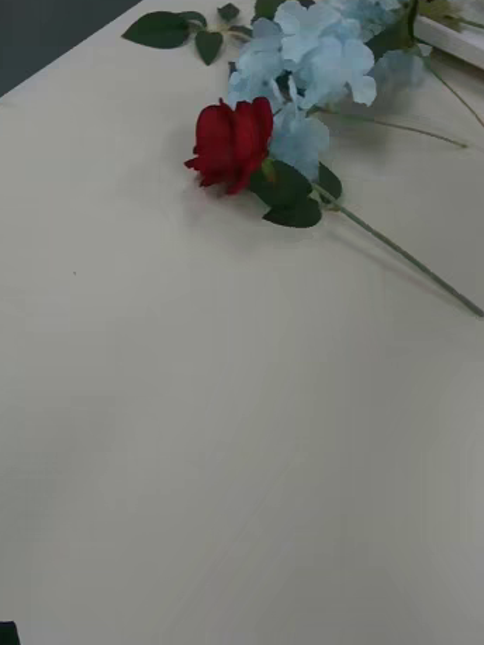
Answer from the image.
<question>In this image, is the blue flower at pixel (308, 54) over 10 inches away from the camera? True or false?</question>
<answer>True.</answer>
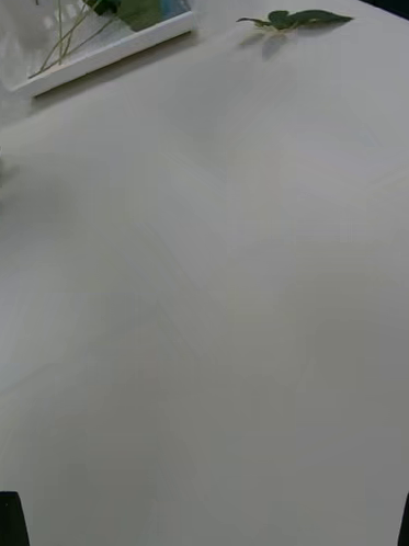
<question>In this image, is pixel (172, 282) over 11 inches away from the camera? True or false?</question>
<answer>True.</answer>
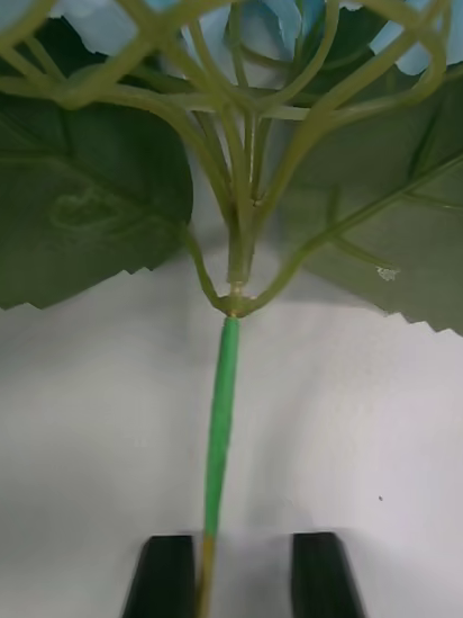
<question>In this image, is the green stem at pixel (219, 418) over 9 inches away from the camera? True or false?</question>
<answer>False.</answer>
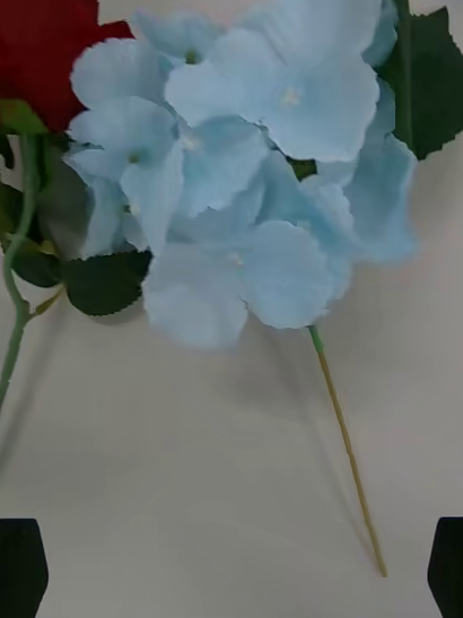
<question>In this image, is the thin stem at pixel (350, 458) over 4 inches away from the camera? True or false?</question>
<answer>True.</answer>
